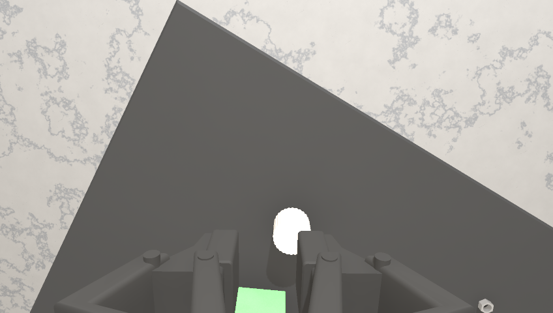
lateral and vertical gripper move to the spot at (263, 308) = left 0.5cm, down 12.0cm
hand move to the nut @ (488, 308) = right 18.2cm, down 13.5cm, forward 13.9cm
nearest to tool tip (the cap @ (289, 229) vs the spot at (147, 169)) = the cap @ (289, 229)
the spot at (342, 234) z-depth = 28.0cm
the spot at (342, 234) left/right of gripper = right
